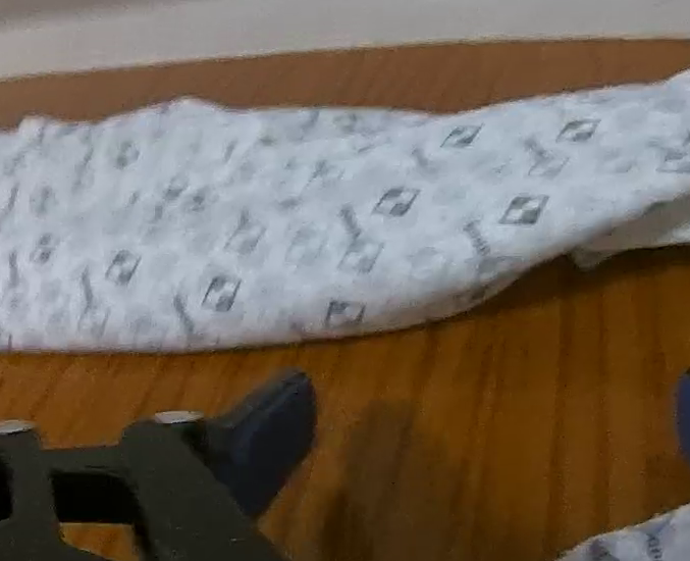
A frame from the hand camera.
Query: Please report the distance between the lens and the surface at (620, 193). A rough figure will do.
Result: 19 centimeters
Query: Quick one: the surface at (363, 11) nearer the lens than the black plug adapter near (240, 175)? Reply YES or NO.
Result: I can't spot any black plug adapter.
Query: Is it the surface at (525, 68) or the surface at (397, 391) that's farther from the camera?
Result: the surface at (525, 68)
